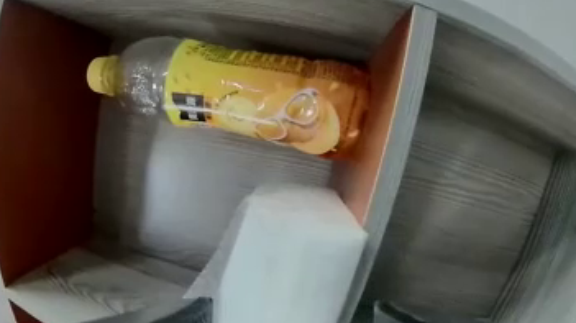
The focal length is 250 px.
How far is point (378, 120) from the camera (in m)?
0.120
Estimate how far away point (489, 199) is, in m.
0.237
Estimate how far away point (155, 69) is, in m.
0.140
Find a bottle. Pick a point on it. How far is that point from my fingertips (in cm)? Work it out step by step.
Where the fingertips would meet: pixel (275, 302), depth ≈ 10.7 cm
Bottle: pixel (302, 104), depth ≈ 14.0 cm
Ahead = object depth − fingertip depth = 14.0 − 10.7 = 3.3 cm
Right of the fingertips ≈ 1.4 cm
Down from the fingertips ≈ -10.1 cm
Distance = √(ahead² + right² + down²) = √(3.3² + 1.4² + (-10.1)²) = 10.7 cm
